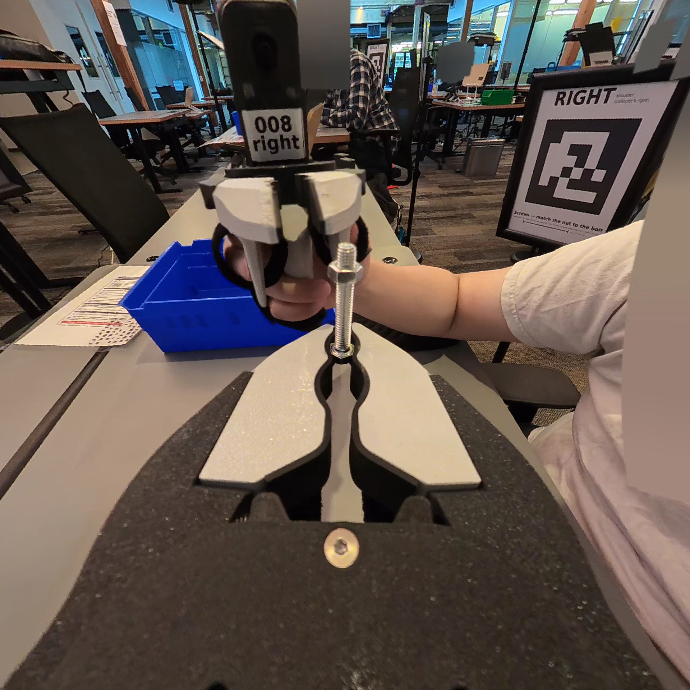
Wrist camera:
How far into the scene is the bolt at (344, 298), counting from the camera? 9.9 centimeters
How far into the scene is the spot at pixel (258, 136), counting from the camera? 19.4 centimeters
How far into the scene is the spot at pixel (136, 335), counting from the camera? 49.7 centimeters
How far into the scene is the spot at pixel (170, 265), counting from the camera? 51.3 centimeters
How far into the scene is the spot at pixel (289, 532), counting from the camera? 5.1 centimeters
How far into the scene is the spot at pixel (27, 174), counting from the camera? 464.1 centimeters
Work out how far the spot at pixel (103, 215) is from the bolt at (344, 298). 123.9 centimeters
